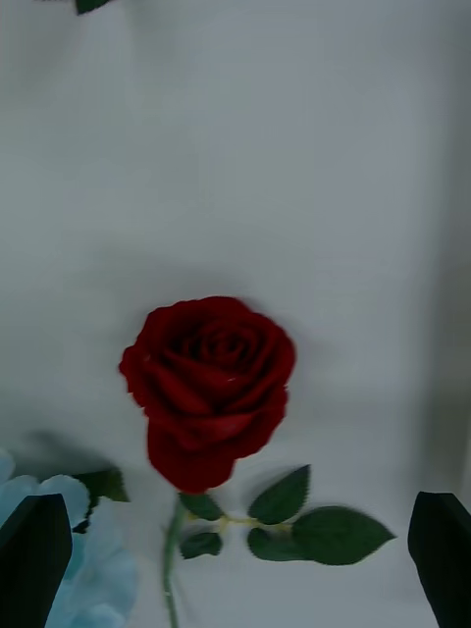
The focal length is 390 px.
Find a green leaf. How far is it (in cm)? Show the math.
Location: (329, 535)
Endpoints: (292, 535), (392, 535)
Apparent span = 392 - 292 = 100 px
True span: about 7.0 cm
Distance = focal length * true span / apparent span = 390 * 7.0 / 100 = 27.3 cm
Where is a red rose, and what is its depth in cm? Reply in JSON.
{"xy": [205, 387], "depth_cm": 20.3}
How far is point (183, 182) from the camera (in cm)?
18.9
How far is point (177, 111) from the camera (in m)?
0.176
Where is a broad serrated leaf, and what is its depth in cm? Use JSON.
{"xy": [213, 544], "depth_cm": 29.3}
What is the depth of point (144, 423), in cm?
25.1
